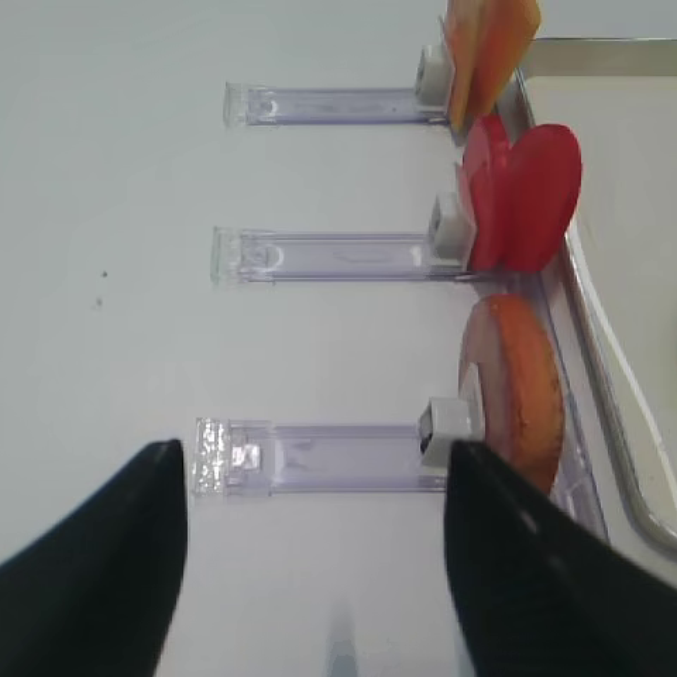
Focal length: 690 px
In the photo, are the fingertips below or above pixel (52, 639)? above
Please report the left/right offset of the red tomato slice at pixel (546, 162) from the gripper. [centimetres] 11.4 cm right
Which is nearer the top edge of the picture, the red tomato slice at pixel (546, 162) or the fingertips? the red tomato slice at pixel (546, 162)
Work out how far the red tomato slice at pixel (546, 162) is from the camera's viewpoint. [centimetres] 33.3 cm
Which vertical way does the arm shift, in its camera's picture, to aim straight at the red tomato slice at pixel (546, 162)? up
